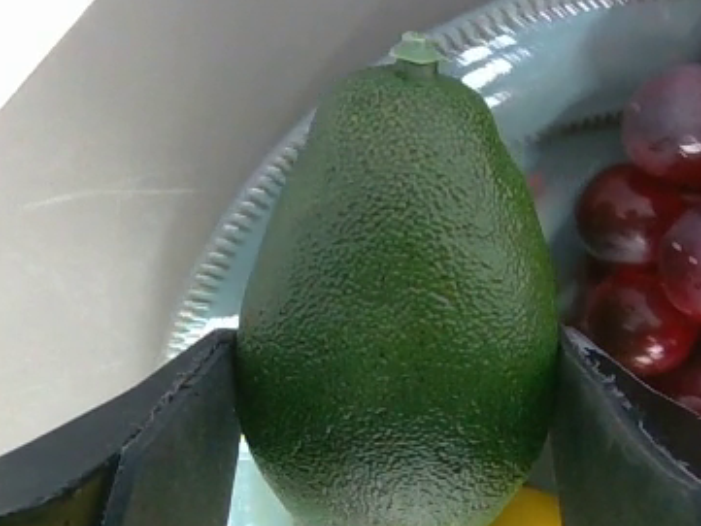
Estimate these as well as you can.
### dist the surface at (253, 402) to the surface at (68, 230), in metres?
Around 0.074 m, point to point.

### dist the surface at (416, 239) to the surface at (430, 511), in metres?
Around 0.043 m, point to point.

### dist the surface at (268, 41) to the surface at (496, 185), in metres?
Around 0.066 m, point to point.

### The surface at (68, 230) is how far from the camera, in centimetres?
17.3 cm, roughly.

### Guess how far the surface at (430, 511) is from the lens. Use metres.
About 0.118 m.

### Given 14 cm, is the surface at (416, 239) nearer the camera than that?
Yes

